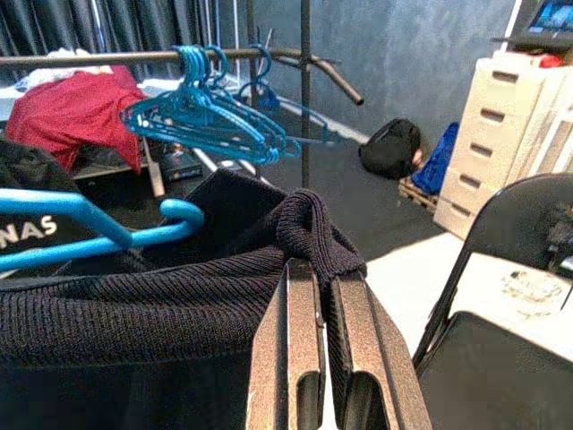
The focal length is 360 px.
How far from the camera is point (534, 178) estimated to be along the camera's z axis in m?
0.66

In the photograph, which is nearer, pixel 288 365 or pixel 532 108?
pixel 288 365

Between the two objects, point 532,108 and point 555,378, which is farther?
point 532,108

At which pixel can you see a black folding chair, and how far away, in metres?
[510,224], 0.679 metres

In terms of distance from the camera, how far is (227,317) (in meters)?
0.09

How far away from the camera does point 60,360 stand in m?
0.09

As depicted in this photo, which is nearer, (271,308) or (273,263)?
(271,308)

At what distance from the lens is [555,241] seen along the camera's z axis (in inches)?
24.83

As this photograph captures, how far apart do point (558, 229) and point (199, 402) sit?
0.71 meters

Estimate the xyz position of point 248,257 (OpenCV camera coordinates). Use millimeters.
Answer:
(-11, 14, 106)

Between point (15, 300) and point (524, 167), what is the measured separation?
158.8 centimetres

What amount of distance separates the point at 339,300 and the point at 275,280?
2.9 cm

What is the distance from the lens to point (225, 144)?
0.63 metres

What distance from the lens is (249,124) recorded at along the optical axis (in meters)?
0.61

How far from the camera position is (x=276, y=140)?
60.4 centimetres

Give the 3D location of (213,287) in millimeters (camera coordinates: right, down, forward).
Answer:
(-20, 21, 99)

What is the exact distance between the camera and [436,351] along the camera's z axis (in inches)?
28.19

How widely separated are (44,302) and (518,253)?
30.41 inches
